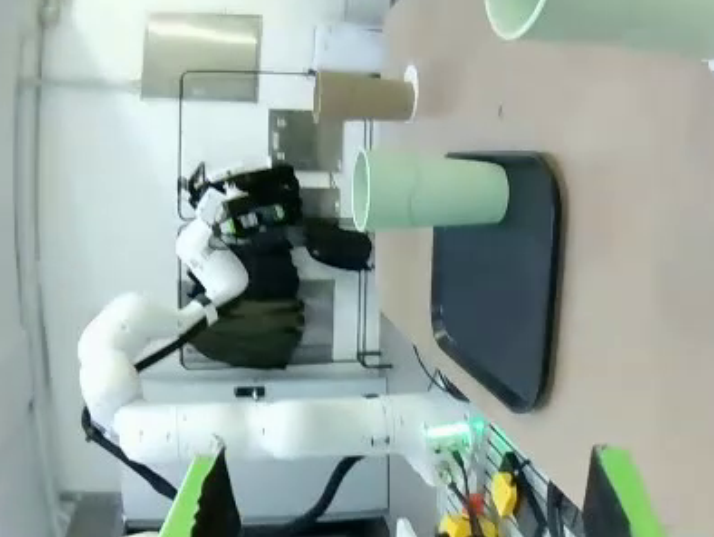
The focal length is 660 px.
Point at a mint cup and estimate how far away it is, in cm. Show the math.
Position in the image: (399, 189)
Edge pixels: (352, 191), (508, 191)
Apparent size = 508 - 352 = 156 px
True size ≈ 17.0 cm
Distance = focal length * true size / apparent size = 660 * 17.0 / 156 = 71.9 cm
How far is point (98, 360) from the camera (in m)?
1.097
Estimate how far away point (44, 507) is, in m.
3.965
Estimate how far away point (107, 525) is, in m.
4.424
